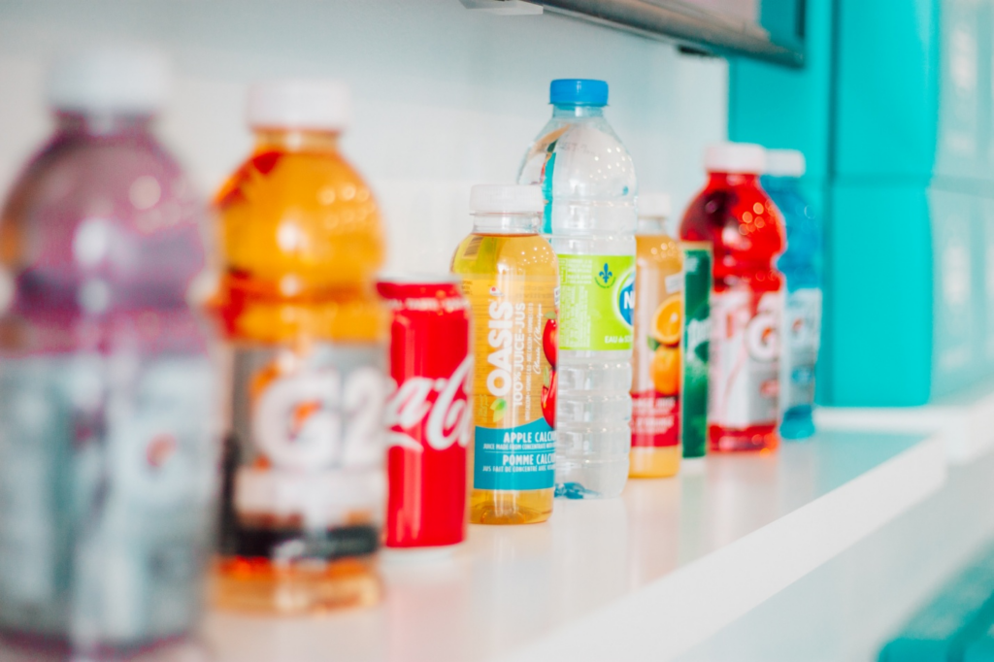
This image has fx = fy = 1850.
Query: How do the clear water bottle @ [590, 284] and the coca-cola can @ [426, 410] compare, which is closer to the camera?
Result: the coca-cola can
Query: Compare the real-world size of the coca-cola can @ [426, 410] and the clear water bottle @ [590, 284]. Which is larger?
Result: the clear water bottle
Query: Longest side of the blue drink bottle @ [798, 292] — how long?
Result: 216 mm
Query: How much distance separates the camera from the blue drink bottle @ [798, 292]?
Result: 1350 mm
